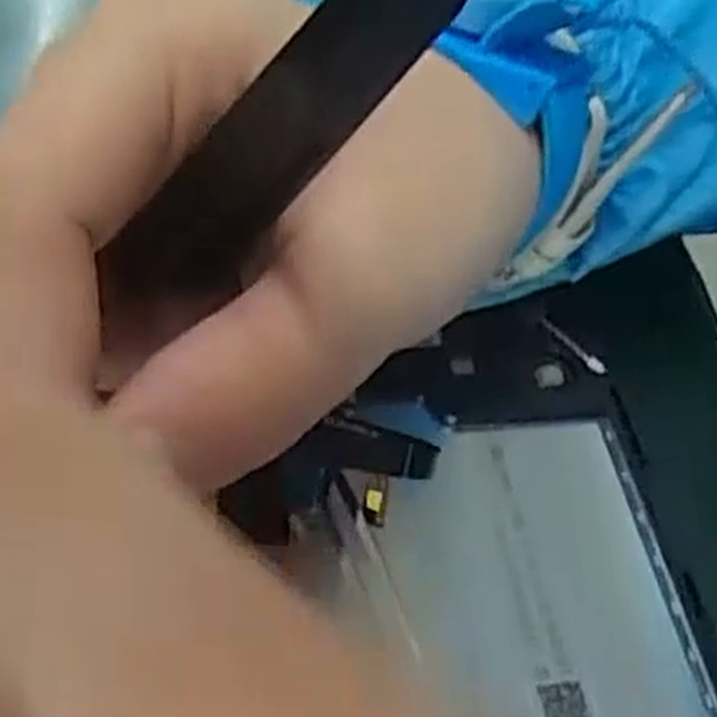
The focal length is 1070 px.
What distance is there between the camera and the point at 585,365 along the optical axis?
0.738ft

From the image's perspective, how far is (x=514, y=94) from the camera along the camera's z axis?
0.173 metres

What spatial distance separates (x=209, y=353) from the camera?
0.121m

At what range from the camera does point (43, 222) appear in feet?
0.371

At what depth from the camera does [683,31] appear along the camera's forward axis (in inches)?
8.62

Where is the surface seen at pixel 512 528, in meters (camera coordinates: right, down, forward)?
(0.028, 0.032, 0.207)

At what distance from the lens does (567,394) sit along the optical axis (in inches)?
8.84

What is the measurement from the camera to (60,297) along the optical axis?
4.45 inches

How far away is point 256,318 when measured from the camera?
0.125 meters

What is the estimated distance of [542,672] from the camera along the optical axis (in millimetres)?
191

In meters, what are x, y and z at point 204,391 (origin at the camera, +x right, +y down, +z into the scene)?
(-0.017, 0.004, 0.118)
